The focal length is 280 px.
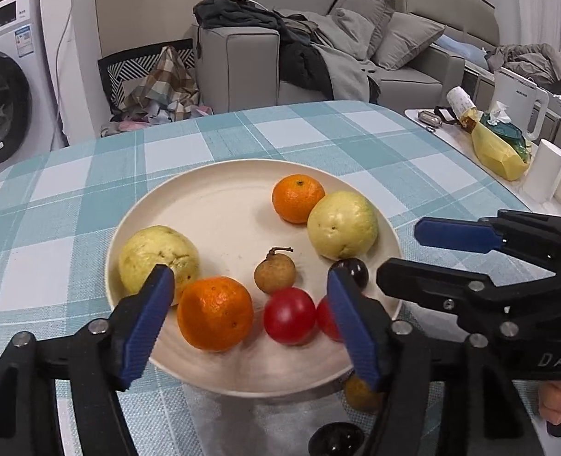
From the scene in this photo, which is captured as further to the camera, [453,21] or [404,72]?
[453,21]

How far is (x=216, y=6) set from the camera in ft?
2.42

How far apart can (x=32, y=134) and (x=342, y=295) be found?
1.20 metres

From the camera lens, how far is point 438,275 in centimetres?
11.2

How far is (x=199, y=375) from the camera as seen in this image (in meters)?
0.12

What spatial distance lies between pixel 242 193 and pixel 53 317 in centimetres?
18.6

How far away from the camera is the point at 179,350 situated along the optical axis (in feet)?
0.46

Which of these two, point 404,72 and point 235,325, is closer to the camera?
point 235,325

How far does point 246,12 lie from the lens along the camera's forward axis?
743 millimetres

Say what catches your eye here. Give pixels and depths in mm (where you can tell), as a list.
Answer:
- brown longan [275,274]: 162 mm
- dark plum [353,271]
- cream plate [221,205]: 231 mm
- small brownish-orange fruit [360,394]: 118 mm
- side table [459,140]: 612 mm
- yellow bag [498,151]

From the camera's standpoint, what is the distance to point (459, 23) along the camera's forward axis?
5.231 ft

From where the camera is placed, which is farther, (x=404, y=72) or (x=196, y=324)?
(x=404, y=72)

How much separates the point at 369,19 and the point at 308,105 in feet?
3.43

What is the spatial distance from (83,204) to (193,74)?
137.7 centimetres

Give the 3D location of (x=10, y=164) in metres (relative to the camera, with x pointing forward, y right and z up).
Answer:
(0.723, -1.074, 0.220)

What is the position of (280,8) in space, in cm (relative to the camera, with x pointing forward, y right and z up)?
(119.7, 3.5, 117.7)

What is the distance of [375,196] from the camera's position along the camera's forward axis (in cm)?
26.7

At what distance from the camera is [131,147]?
0.31 m
